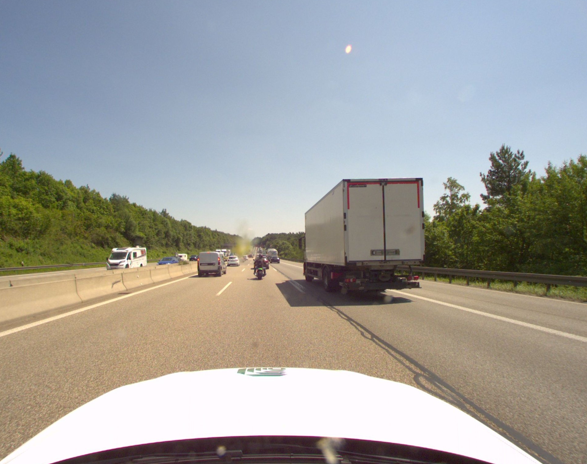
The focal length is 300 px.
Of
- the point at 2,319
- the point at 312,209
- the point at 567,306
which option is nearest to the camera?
the point at 2,319

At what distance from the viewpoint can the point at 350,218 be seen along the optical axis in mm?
9448

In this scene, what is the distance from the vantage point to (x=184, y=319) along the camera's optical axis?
22.6 ft

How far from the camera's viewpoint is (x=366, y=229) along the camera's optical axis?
9.47m

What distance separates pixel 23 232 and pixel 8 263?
43.1ft

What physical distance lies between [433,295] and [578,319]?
4133 mm

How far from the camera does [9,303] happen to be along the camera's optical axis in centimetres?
636

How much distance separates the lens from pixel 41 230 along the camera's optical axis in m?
43.1

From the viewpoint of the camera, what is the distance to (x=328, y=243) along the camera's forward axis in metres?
11.9

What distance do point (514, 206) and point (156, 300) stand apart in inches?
874

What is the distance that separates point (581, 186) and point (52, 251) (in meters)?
58.6

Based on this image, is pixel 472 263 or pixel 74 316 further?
pixel 472 263

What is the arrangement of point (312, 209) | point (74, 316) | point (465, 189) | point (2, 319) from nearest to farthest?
point (2, 319) → point (74, 316) → point (312, 209) → point (465, 189)

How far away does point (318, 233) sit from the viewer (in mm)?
13889

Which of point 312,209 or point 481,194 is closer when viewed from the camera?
point 312,209

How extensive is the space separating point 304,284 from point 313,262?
1.75m

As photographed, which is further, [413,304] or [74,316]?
[413,304]

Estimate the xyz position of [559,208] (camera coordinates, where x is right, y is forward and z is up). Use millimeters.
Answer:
(13974, 17912, 1118)

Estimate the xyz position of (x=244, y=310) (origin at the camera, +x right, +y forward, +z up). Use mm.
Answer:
(-1406, 8062, -2179)

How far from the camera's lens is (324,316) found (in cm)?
752

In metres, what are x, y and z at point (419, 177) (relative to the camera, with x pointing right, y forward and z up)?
(3.78, 9.82, 1.59)

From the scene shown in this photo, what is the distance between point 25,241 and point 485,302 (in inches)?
2154

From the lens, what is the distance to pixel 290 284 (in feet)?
52.0
